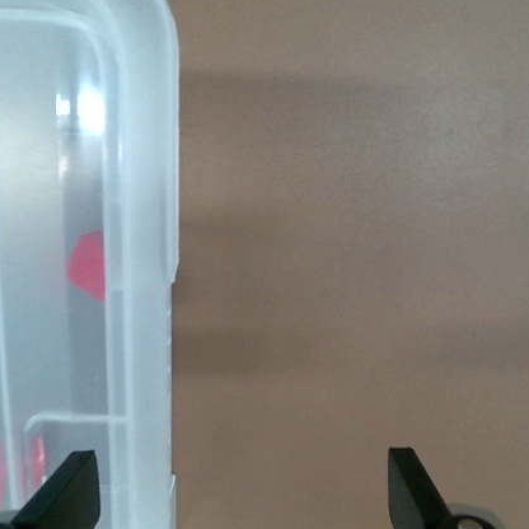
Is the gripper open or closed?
The gripper is open.
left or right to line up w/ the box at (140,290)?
Left.
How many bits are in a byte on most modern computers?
Eight bits
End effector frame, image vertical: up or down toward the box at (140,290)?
Up.
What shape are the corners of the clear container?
The visible corner is rounded.
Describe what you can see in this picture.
A translucent plastic container sits along the left side on a plain brown surface, with some pinkish-red items showing through it. Two black gripper fingers poke in at the bottom edge. The rest of the surface is bare, with a few soft shadows across it.
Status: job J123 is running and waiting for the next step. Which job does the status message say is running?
J123
